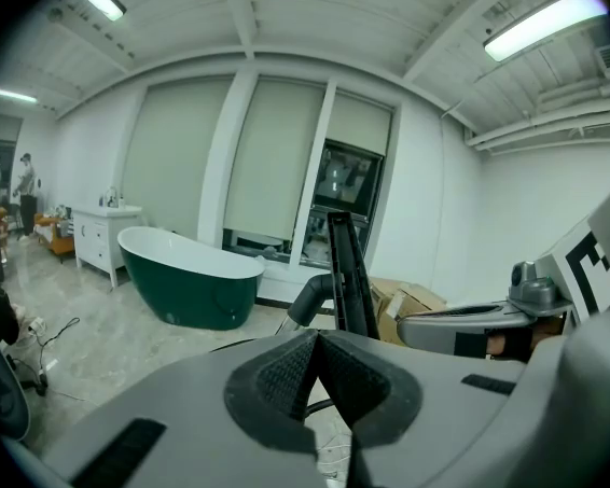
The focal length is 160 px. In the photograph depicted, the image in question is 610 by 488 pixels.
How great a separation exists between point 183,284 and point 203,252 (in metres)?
0.502

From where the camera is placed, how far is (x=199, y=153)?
4.858 ft

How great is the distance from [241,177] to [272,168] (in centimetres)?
32.7

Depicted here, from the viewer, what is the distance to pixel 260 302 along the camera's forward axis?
1.644 m

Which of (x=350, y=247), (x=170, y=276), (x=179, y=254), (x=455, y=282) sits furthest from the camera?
(x=455, y=282)

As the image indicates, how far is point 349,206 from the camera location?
178.0 cm

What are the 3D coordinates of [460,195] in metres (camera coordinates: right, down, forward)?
(1.933, -0.631, 1.501)

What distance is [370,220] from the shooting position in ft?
5.857

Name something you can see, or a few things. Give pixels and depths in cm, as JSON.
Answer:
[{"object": "dark green bathtub", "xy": [190, 283], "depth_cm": 96.2}]

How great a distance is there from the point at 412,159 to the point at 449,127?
35.56 inches

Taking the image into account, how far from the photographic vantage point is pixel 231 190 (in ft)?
5.284

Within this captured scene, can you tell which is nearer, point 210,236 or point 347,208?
point 210,236

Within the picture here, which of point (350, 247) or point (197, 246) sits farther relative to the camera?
point (197, 246)

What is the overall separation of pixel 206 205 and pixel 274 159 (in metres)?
0.812

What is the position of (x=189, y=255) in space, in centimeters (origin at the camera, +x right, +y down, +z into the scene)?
(-106.2, 10.2, 133.5)

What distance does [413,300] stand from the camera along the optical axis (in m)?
0.853

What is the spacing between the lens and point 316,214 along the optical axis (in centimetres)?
177.8

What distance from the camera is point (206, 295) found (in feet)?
3.357
